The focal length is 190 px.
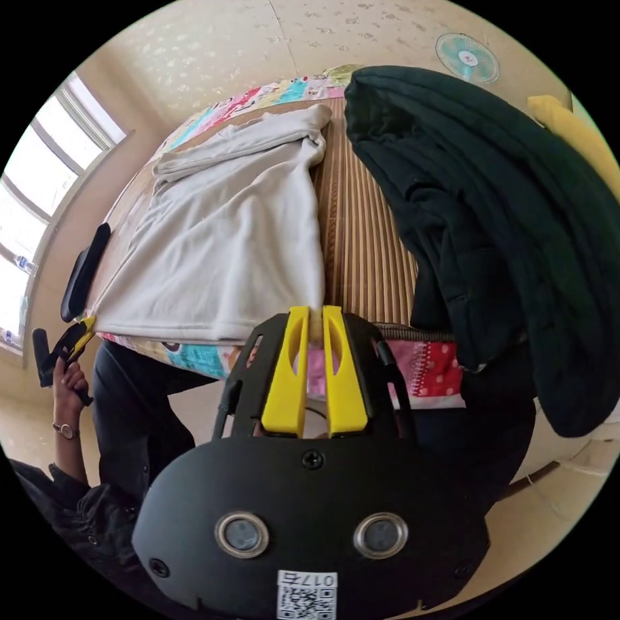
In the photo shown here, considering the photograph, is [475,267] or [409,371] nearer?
[475,267]

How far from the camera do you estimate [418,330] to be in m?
0.18

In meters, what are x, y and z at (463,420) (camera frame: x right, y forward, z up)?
(0.212, 0.182, -0.151)

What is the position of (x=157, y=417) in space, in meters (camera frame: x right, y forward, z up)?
(-0.376, 0.330, -0.263)

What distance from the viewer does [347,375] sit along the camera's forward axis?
0.07 meters

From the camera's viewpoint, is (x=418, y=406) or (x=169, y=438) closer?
(x=418, y=406)

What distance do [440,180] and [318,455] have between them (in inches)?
8.07

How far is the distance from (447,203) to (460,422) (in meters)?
0.27

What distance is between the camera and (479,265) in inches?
3.62

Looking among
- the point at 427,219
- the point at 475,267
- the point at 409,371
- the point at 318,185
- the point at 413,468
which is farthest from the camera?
the point at 318,185

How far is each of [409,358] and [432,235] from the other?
12.7 cm

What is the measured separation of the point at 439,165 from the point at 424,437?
0.34 m

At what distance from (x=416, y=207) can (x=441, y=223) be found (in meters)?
0.03

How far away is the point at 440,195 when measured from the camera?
0.381 ft

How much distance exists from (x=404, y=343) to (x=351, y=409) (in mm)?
151

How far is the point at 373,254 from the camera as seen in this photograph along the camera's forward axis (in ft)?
0.73

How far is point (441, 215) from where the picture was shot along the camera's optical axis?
4.51 inches

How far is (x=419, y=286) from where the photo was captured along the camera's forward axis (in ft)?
0.60

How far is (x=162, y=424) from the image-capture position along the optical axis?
1.077 ft

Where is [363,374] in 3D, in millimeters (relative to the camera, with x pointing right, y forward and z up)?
(23, 75, -27)

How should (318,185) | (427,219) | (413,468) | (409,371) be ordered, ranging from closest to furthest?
(413,468) → (427,219) → (409,371) → (318,185)

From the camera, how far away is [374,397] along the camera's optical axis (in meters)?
0.07

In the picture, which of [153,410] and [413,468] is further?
[153,410]
